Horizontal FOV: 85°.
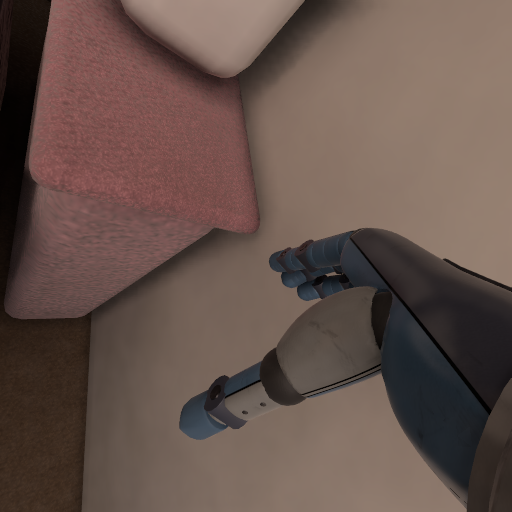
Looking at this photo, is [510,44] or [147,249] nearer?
[510,44]

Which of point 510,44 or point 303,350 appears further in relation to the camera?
point 510,44

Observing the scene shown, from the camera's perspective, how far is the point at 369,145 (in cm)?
31.3

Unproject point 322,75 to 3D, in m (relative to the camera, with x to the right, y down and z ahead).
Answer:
(0.090, -0.243, 0.375)

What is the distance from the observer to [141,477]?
617mm

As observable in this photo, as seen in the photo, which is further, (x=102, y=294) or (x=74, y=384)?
(x=74, y=384)

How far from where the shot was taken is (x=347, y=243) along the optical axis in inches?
4.41

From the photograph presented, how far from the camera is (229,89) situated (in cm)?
48.6

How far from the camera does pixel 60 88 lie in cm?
27.9

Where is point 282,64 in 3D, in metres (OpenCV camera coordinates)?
(0.042, -0.301, 0.438)

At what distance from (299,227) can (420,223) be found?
0.480ft

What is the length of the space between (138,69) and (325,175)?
0.275m

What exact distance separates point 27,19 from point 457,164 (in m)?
1.904

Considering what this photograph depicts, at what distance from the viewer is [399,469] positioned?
0.831ft

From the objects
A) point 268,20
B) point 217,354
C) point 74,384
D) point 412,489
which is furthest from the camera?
point 74,384

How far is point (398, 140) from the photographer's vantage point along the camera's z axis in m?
0.290

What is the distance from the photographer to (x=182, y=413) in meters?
0.112

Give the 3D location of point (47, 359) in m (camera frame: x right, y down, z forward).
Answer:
(-0.711, 0.353, 0.949)

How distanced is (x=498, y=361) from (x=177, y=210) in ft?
1.084

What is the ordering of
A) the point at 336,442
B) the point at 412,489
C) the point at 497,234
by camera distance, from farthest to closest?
the point at 336,442 > the point at 412,489 > the point at 497,234

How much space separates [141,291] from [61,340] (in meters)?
0.503

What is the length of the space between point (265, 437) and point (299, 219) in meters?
0.296

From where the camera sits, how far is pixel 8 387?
86.4 centimetres
